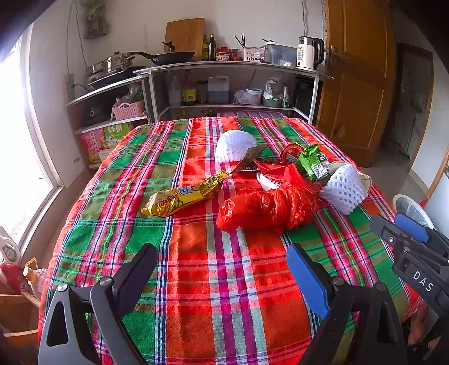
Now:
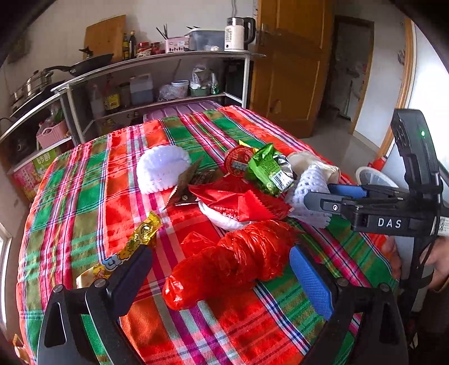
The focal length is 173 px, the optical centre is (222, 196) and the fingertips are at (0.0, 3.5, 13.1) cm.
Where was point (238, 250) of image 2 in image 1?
[277, 194]
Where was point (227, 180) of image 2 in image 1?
[280, 165]
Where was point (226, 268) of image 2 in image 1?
[266, 202]
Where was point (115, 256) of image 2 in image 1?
[189, 187]
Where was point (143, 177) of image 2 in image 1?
[222, 147]
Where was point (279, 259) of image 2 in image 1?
[303, 207]
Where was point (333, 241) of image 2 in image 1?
[351, 229]
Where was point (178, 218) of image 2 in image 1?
[240, 181]
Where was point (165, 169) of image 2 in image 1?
[238, 145]
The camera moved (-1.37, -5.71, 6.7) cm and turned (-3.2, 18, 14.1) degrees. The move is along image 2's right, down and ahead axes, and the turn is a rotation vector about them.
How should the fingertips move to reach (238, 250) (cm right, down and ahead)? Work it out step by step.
In image 1: (277, 194)
Lens distortion: small
Without the rotation = (277, 194) rotated by (3.2, -18, -14.1) degrees = (218, 178)
Parallax in y = 178 - 250 = -72 px
Pixels from centre = 178 - 196 = -18 px
Depth = (focal length * move down - pixels from centre * move ahead) / parallax = (173 * (-5.71) - (-18) * 6.7) / (-72) = (-987.83 - (-120.6)) / (-72) = -867.23 / (-72) = 12.0 cm
Right of the camera ~ 1.2 cm
Down from the camera ~ 3.9 cm
From the fingertips = (right, down, depth) - fingertips = (1.2, 3.9, 12.0) - (0.0, 3.5, 13.1) = (1.2, 0.4, -1.1) cm
Would the fingertips close on that exact spot? yes
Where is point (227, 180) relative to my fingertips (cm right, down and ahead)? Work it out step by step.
In image 1: (280, 165)
Lens distortion: too large to triangulate
Depth by eye ~ 20.9 cm
Right of the camera = (x - centre x) * depth / focal length = (227 - 222) * 20.9 / 173 = 0.6 cm
Down from the camera = (y - centre y) * depth / focal length = (180 - 196) * 20.9 / 173 = -1.9 cm
From the fingertips = (right, down, depth) - fingertips = (0.6, -1.9, 20.9) - (0.0, 3.5, 13.1) = (0.6, -5.4, 7.8) cm
Would the fingertips close on that exact spot? no
